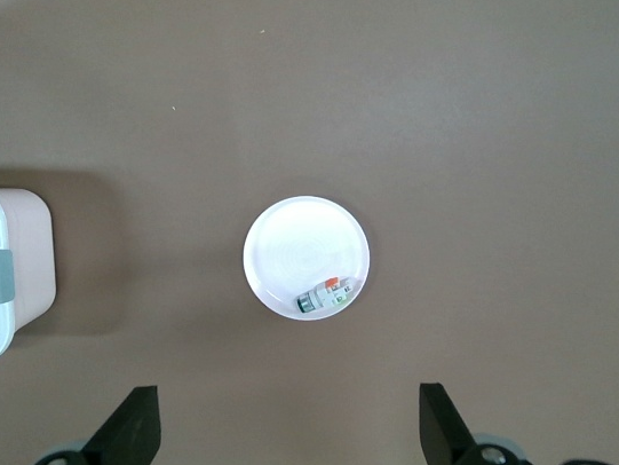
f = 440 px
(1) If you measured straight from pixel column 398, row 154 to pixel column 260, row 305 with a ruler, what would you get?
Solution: 30.6 cm
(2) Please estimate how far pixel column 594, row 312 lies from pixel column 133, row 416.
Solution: 71.4 cm
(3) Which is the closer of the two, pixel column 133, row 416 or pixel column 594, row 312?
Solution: pixel column 133, row 416
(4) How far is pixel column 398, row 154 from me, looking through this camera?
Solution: 63.8 cm
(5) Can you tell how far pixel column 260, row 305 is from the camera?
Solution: 68.1 cm
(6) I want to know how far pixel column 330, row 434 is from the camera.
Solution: 70.3 cm
